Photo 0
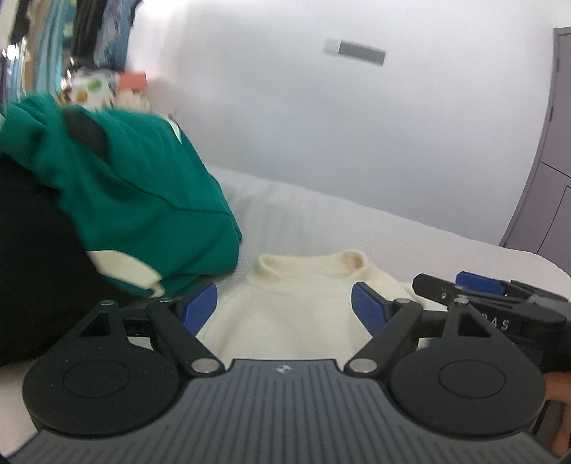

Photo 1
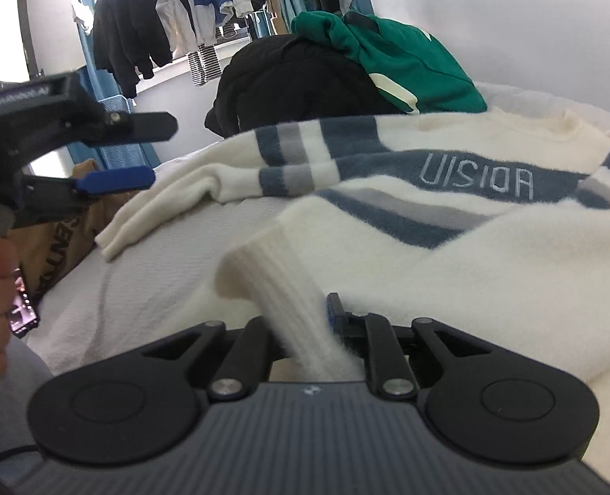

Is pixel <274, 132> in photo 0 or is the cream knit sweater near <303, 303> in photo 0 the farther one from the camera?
pixel <274, 132> in photo 0

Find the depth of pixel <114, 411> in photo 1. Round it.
~4 centimeters

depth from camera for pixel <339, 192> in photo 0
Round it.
~153 centimeters

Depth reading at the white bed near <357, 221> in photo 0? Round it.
~47 centimeters

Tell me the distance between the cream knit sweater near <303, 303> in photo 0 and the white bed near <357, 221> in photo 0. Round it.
~25 centimeters

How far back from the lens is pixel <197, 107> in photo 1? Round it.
~189 centimeters

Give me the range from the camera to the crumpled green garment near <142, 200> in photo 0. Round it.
~24 centimeters

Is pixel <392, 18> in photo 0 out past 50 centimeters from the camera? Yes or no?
yes

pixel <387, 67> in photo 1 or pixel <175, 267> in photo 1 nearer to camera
pixel <175, 267> in photo 1

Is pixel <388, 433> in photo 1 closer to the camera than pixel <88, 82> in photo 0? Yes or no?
yes

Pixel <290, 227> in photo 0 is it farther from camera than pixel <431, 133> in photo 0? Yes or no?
no

